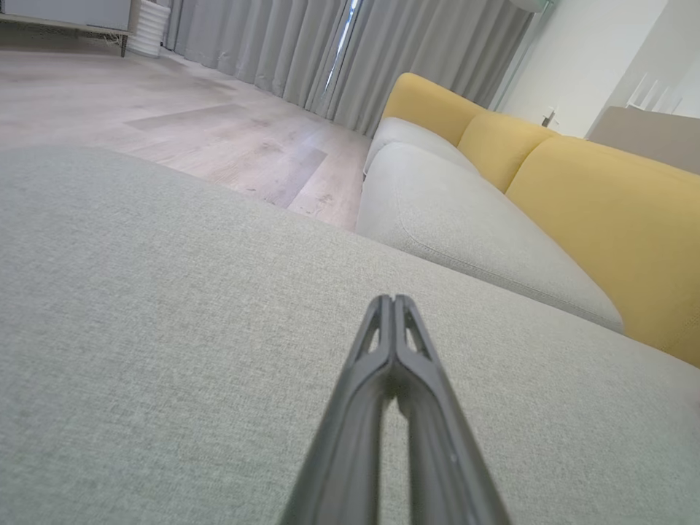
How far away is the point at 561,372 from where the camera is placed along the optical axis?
1.011ft

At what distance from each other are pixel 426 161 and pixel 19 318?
1218mm

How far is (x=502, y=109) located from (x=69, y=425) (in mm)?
3437

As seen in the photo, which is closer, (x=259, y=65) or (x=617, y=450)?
(x=617, y=450)

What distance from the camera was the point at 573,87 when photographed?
76.57 inches

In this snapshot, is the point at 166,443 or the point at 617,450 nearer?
the point at 166,443

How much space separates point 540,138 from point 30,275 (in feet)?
5.898

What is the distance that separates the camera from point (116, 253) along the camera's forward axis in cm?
25.6

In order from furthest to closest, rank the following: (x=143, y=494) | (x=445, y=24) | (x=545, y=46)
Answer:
1. (x=445, y=24)
2. (x=545, y=46)
3. (x=143, y=494)

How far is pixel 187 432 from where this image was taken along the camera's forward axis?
0.166m

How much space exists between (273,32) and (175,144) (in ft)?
7.674

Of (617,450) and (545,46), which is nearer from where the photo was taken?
(617,450)

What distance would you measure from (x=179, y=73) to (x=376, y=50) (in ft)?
5.393

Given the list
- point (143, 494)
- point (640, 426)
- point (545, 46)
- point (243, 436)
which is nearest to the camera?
point (143, 494)

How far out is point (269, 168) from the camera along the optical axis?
1680 mm

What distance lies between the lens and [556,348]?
0.346 meters

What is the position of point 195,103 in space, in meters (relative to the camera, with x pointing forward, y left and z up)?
(2.180, 0.880, 0.916)

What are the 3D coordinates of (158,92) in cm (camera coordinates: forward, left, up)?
(205.1, 102.4, 91.3)

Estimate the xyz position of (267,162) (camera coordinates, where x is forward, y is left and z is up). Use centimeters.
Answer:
(173.4, 37.9, 46.2)

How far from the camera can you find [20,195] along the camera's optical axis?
28.5cm

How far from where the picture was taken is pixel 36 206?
0.907 ft

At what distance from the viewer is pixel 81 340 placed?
0.189m

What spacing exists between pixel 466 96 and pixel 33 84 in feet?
10.176
